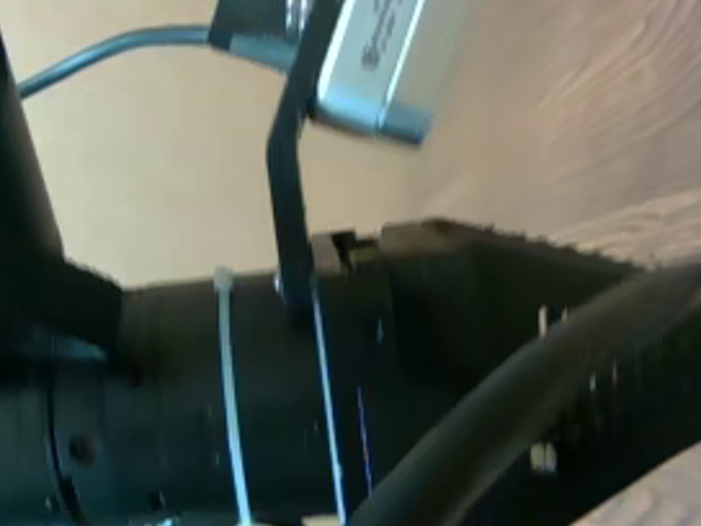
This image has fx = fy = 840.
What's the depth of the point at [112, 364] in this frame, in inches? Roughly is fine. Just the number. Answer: 7
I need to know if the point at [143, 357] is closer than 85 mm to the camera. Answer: nope
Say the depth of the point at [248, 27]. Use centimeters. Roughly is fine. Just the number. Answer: 19
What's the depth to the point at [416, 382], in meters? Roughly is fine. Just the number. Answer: 0.15
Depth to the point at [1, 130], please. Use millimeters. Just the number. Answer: 141
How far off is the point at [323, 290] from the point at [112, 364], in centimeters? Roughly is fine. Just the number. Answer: 5
